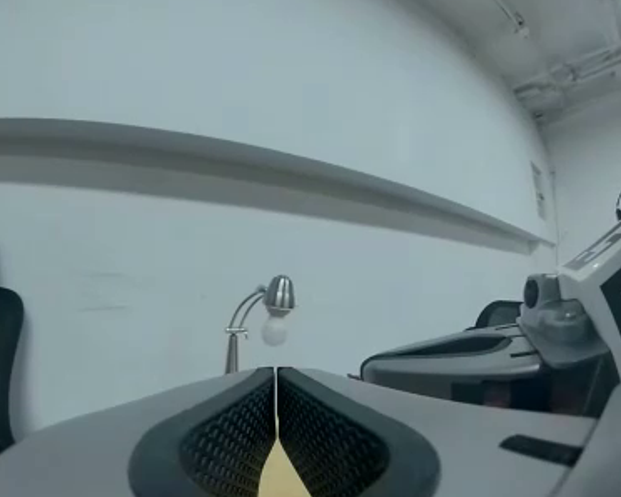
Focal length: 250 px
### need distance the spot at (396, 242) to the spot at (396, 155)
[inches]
15.6 inches

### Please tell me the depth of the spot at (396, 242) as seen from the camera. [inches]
46.1 inches

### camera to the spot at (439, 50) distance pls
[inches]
53.7 inches

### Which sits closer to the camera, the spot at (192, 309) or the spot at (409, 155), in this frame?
the spot at (192, 309)

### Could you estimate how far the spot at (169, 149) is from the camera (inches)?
26.8 inches

